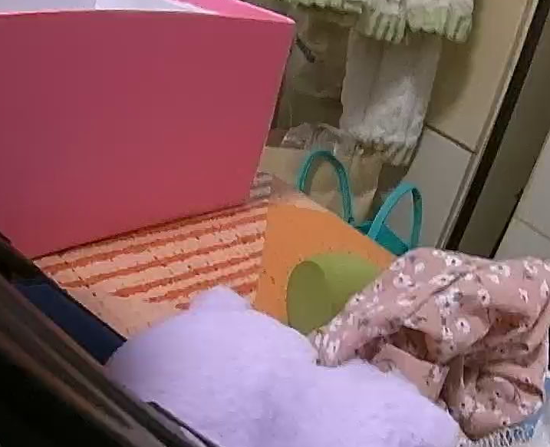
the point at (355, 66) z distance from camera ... 44.3 inches
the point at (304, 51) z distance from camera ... 52.1 inches
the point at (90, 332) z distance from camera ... 6.1 inches
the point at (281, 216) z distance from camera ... 12.9 inches
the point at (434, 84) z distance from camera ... 45.3 inches
